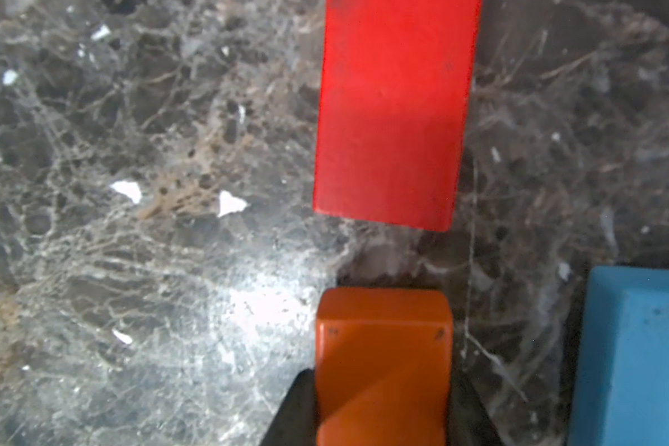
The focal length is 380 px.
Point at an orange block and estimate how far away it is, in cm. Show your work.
Pixel: (384, 333)
Edges: (316, 393), (448, 395)
Apparent size = √((448 − 316)² + (395 − 393)²) = 132 px
True size ≈ 2.9 cm
Depth = focal length × true size ÷ apparent size = 380 × 2.9 ÷ 132 = 8.3 cm
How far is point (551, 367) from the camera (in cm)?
9.3
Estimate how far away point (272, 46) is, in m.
0.089
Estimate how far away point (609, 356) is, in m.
0.077
